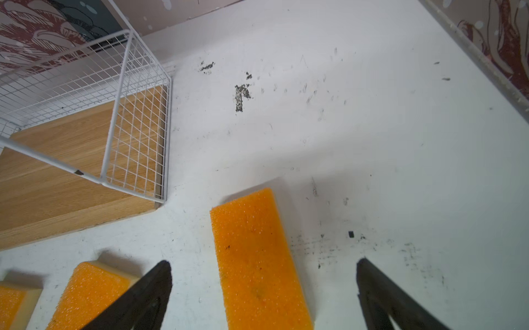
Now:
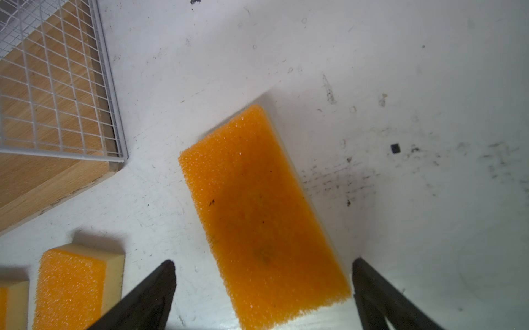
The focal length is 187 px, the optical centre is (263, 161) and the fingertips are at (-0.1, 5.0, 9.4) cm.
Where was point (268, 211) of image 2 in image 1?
[265, 261]
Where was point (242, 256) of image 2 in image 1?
[242, 291]
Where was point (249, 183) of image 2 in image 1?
[256, 239]
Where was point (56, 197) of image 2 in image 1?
[103, 220]
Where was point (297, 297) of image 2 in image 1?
[276, 328]
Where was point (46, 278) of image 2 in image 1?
[73, 287]
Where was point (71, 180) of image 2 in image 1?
[120, 209]
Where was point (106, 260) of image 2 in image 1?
[130, 279]
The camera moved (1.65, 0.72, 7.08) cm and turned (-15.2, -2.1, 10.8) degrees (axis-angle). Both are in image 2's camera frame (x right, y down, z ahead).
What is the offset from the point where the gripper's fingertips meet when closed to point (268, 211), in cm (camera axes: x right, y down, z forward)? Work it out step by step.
Match in image 1: (265, 261)
Lens distortion: small, but non-square pixels can throw off triangulation
Estimated depth ≈ 10.9 cm
Right of the camera ≈ 0.3 cm
Down from the camera ≈ 2.7 cm
From the fingertips = (right, down, depth) - fingertips = (0.3, 2.7, 10.9) - (-0.1, 5.0, 9.4) = (0.4, -2.3, 1.5) cm
Between the fingers? no
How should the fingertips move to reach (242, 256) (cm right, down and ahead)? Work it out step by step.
Match in image 1: (242, 291)
Lens distortion: small, but non-square pixels can throw off triangulation
Estimated depth ≈ 11.0 cm
Right of the camera ≈ -1.3 cm
Down from the camera ≈ 5.2 cm
From the fingertips = (right, down, depth) - fingertips = (-1.3, 5.2, 11.0) - (-0.1, 5.0, 9.4) = (-1.2, 0.2, 1.6) cm
Between the fingers? maybe
